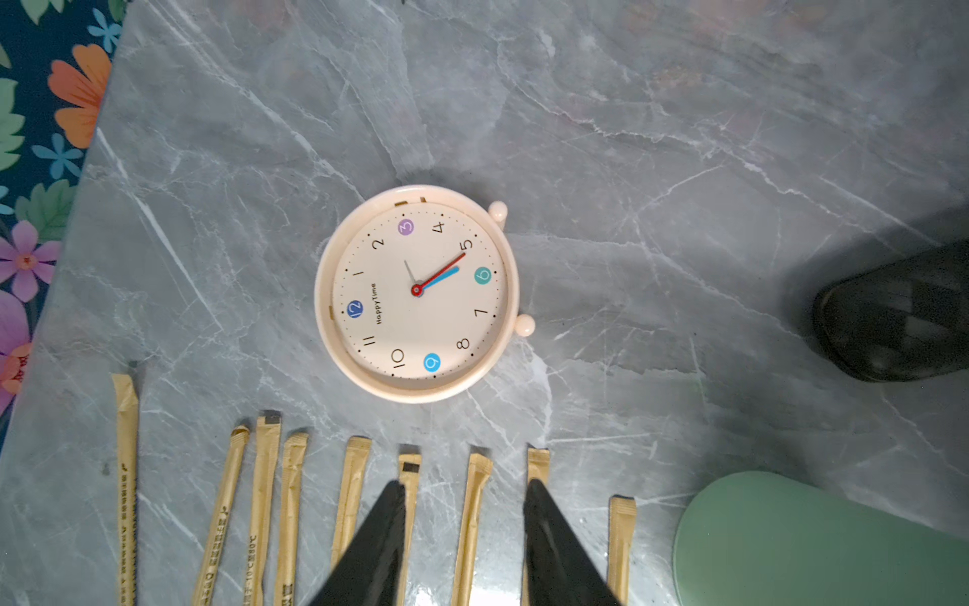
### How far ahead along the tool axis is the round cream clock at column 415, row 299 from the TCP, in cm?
~12.5 centimeters

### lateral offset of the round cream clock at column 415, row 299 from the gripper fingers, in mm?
33 millimeters to the left

